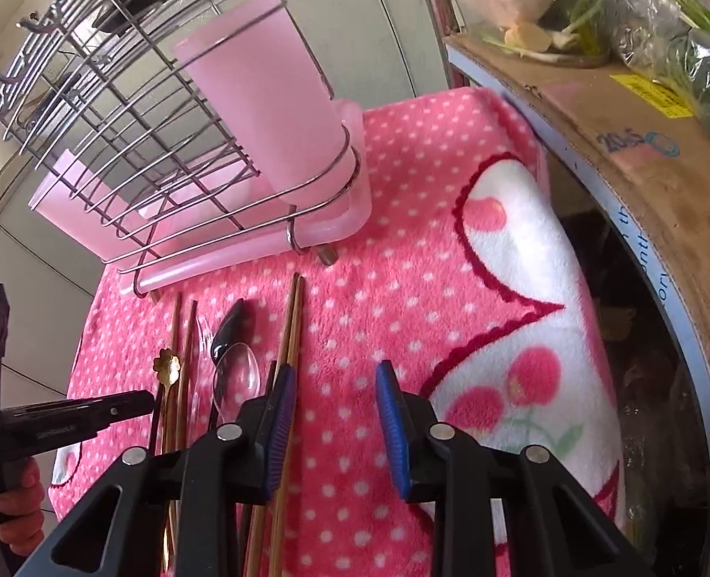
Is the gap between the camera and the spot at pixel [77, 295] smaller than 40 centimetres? No.
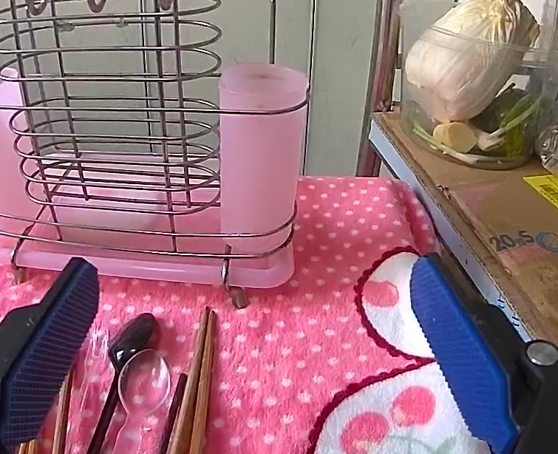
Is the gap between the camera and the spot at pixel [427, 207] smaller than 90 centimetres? Yes.
